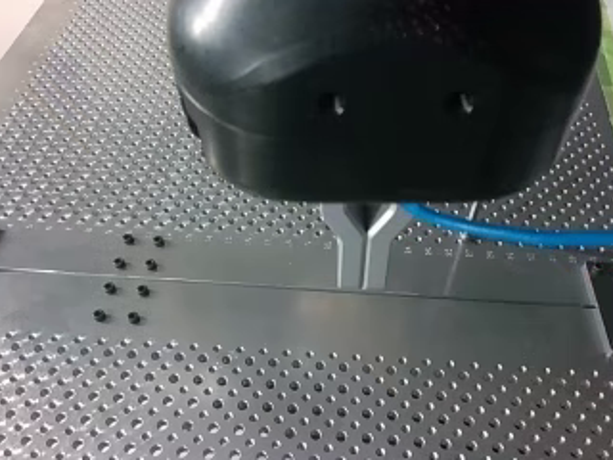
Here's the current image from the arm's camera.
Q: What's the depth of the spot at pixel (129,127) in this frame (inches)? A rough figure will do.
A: approximately 28 inches
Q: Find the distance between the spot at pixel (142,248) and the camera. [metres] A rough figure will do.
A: approximately 0.57 metres
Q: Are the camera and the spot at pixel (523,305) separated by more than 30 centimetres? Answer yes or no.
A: yes
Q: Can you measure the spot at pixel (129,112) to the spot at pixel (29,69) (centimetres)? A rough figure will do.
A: approximately 17 centimetres
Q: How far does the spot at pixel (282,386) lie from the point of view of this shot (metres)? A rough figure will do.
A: approximately 0.48 metres
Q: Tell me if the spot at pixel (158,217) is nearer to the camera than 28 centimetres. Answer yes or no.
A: no
